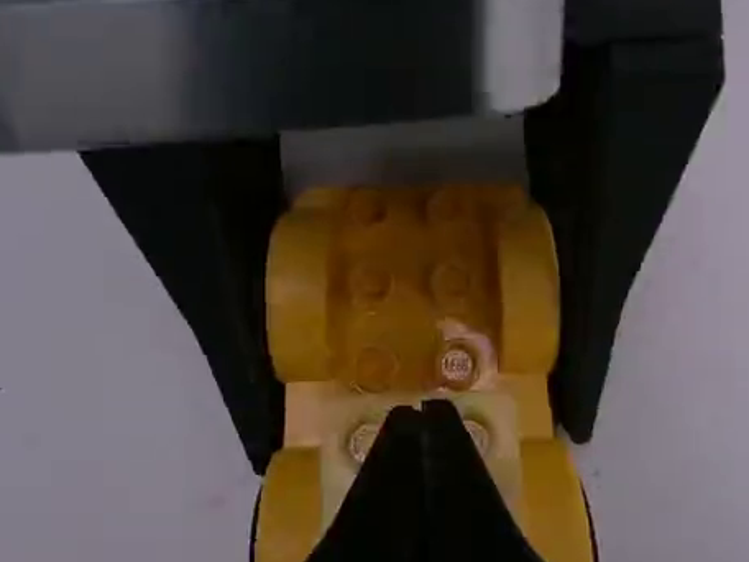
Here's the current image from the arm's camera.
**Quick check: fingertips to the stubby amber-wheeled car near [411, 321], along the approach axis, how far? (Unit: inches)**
0.9

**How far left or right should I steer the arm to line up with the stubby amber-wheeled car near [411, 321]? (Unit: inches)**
0.1 left

